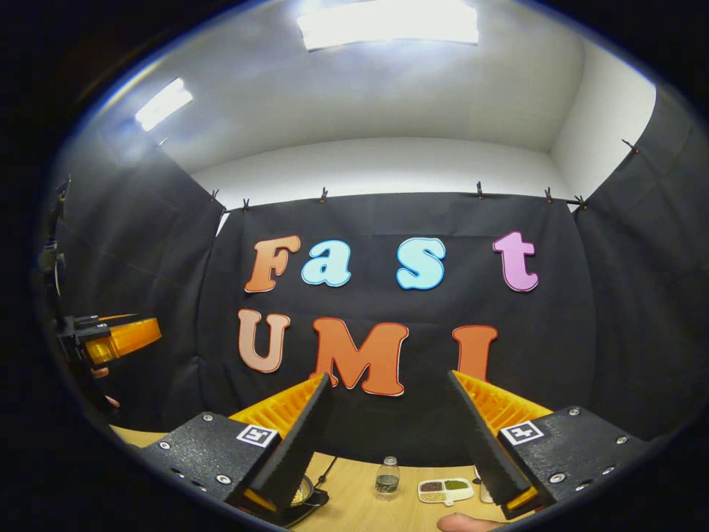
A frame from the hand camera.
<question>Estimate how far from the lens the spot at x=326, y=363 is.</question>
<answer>The spot at x=326, y=363 sits about 813 millimeters away.</answer>
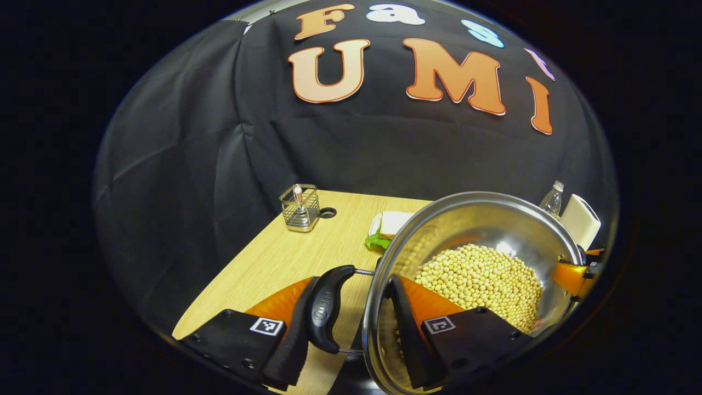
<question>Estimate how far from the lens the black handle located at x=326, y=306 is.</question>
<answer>The black handle located at x=326, y=306 sits about 93 millimeters away.</answer>
